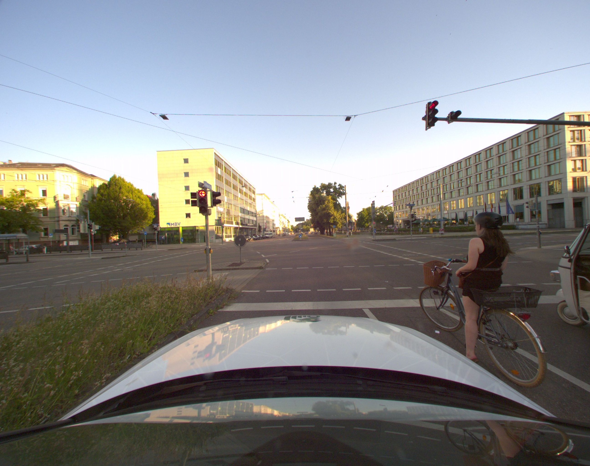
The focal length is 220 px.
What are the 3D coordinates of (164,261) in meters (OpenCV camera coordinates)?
(-9.47, 2.07, 15.54)

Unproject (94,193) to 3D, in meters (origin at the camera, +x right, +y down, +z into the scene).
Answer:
(-47.50, -8.65, 51.15)

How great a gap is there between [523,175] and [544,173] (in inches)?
183

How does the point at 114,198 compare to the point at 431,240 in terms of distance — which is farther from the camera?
the point at 114,198

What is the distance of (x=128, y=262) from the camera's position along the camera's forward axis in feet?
53.5

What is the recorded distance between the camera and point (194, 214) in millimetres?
53503

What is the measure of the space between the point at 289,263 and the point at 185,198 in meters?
51.0

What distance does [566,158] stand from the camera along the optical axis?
43.8 m

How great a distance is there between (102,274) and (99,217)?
140ft

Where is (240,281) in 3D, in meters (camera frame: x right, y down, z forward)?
(-1.91, 1.60, 7.23)

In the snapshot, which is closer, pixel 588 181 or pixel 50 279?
pixel 50 279

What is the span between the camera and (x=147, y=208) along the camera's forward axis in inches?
2125

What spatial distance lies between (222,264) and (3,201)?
5188cm

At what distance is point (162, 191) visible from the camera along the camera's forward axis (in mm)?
53653

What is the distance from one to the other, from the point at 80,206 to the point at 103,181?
911 centimetres

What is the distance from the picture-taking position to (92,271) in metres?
12.8

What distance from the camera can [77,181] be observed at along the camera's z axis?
4708 centimetres

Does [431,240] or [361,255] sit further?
[431,240]

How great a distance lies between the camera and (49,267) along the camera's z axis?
15.4 metres

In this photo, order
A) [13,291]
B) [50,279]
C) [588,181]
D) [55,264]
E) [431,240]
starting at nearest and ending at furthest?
[13,291] → [50,279] → [55,264] → [431,240] → [588,181]

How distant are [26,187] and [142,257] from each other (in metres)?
47.1

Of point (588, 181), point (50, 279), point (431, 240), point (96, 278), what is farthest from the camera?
point (588, 181)

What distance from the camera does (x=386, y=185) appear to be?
831 inches
